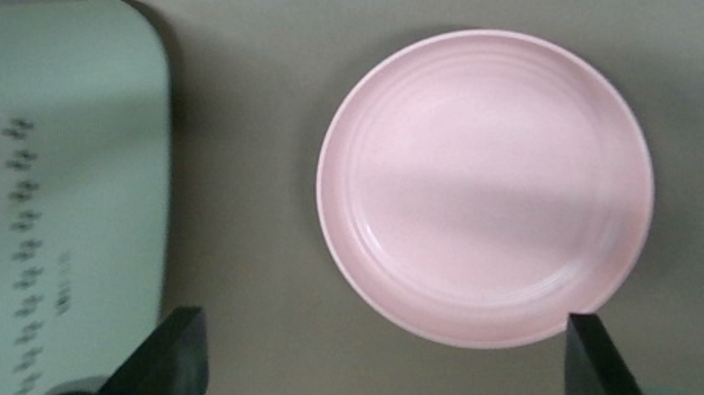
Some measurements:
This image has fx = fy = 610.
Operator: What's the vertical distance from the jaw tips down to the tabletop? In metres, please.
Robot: The drop is 0.223 m.
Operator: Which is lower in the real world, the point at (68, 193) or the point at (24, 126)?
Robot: The point at (68, 193) is lower.
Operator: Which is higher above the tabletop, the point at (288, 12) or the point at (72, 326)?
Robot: It's the point at (72, 326).
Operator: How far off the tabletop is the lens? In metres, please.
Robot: It's 0.369 m up.
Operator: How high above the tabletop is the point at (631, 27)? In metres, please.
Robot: Its height is 0.000 m.
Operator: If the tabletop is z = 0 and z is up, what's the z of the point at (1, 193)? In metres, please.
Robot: Its height is 0.156 m.
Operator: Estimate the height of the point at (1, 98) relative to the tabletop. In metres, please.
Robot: It's 0.149 m up.
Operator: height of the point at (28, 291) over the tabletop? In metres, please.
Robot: It's 0.143 m up.
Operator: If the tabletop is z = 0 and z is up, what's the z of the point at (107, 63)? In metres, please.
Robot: Its height is 0.073 m.
